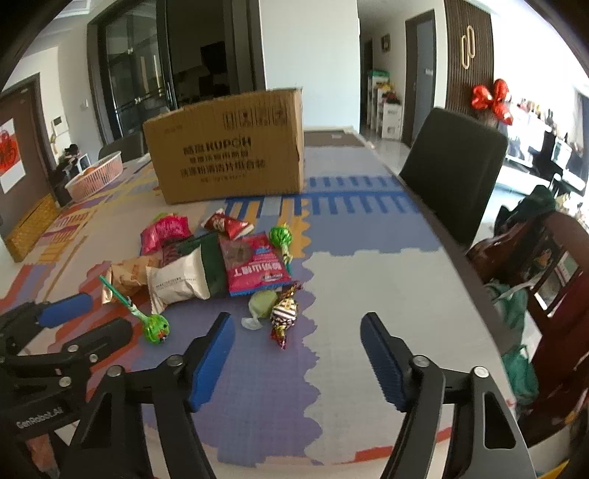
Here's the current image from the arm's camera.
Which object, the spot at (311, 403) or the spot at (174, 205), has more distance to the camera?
The spot at (174, 205) lies farther out.
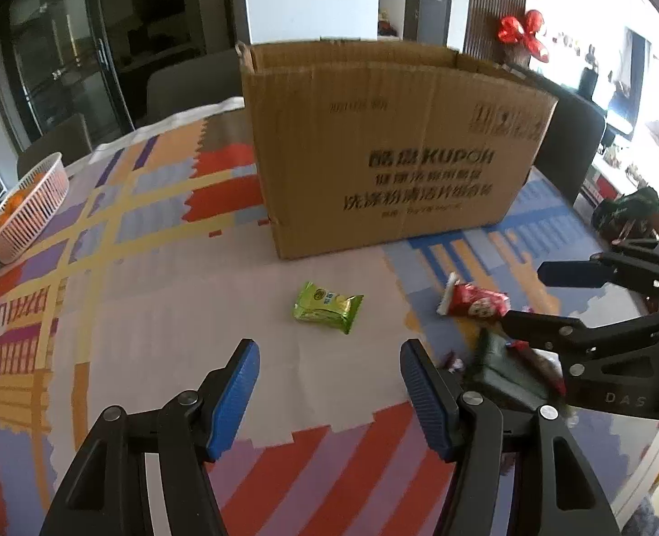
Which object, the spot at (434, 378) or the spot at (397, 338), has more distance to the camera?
The spot at (397, 338) lies farther out.
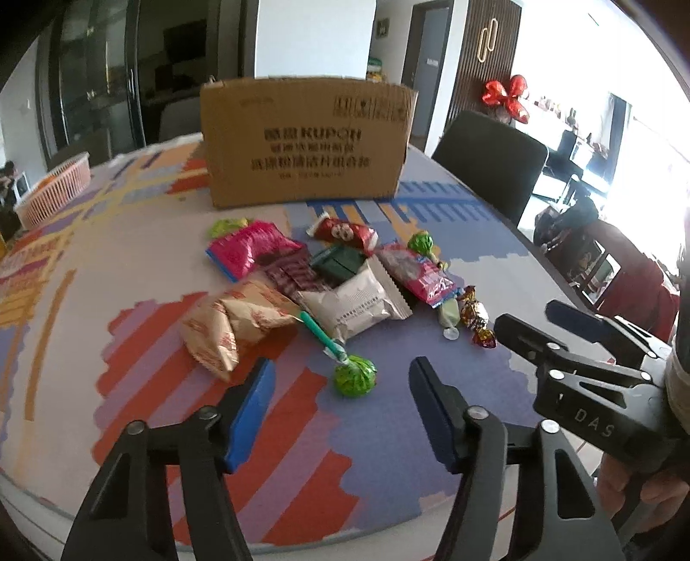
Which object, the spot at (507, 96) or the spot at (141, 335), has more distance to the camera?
The spot at (507, 96) lies farther out.
